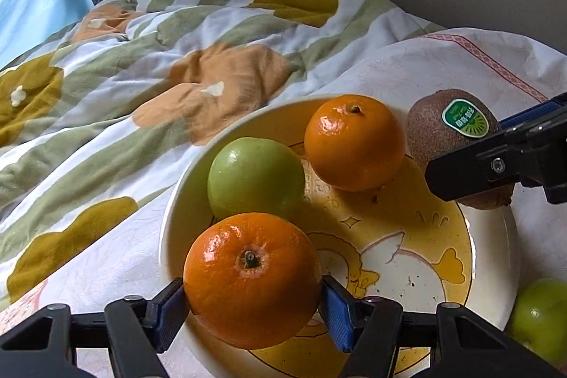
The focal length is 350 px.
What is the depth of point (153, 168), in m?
0.51
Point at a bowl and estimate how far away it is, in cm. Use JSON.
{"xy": [495, 255], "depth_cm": 16.1}
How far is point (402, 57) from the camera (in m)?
0.30
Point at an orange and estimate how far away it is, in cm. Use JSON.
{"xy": [253, 278], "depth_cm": 12.3}
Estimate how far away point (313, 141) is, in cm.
20.0
